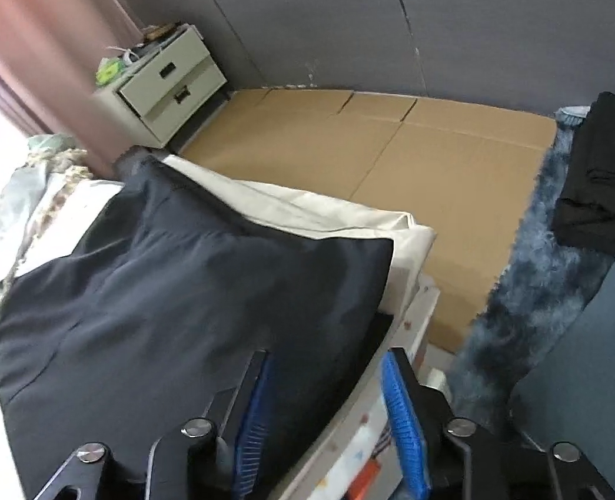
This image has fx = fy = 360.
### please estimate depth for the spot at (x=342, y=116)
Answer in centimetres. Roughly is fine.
It's 104 cm away.

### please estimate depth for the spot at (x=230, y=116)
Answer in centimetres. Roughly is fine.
It's 135 cm away.

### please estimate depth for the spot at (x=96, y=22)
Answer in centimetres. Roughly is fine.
It's 117 cm away.

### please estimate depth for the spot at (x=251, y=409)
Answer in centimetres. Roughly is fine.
It's 9 cm away.

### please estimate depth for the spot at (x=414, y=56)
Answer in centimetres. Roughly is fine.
It's 84 cm away.

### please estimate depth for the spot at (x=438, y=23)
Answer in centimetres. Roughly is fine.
It's 71 cm away.

